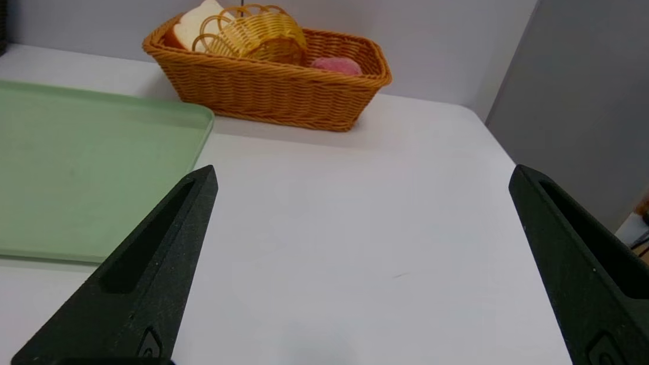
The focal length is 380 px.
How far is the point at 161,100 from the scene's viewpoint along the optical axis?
1.566ft

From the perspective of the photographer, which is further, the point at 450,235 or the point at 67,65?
the point at 67,65

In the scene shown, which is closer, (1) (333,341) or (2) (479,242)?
(1) (333,341)

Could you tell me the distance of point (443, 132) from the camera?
0.55 metres

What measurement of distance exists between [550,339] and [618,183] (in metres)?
0.72

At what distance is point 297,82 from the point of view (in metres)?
0.44

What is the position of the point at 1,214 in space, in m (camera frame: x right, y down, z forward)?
(-0.252, 0.025, 0.298)

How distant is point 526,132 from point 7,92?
87.5cm

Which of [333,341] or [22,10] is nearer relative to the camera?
[333,341]

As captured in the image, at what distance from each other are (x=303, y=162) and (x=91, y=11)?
418mm

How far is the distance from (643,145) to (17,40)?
1.14 meters

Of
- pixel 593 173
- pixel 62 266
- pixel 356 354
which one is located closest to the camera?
pixel 356 354

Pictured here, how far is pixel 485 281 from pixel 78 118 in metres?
0.45

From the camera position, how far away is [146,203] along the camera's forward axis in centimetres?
33.3

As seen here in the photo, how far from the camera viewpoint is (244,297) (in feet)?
0.89

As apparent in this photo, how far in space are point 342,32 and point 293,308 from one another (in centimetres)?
46.1

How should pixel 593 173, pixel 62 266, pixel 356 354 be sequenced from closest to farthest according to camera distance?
pixel 356 354, pixel 62 266, pixel 593 173

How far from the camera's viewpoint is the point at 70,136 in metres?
0.40

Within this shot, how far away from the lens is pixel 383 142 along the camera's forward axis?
501 millimetres

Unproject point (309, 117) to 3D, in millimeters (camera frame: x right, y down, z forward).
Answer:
(-19, -82, 490)

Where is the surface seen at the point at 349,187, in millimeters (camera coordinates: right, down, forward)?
(27, 6, 404)

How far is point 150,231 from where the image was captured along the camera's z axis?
8.7 centimetres

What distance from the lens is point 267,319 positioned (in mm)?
258
